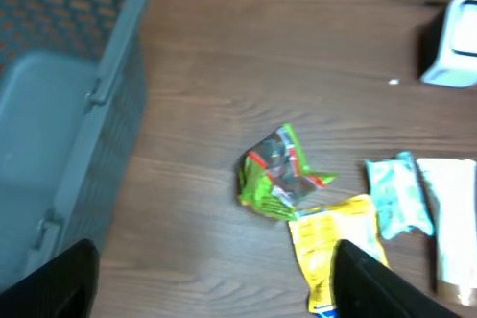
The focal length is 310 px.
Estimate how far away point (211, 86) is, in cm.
53.5
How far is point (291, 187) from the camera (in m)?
0.454
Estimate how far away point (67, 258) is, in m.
0.078
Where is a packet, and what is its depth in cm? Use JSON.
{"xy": [395, 189], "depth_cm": 46.6}
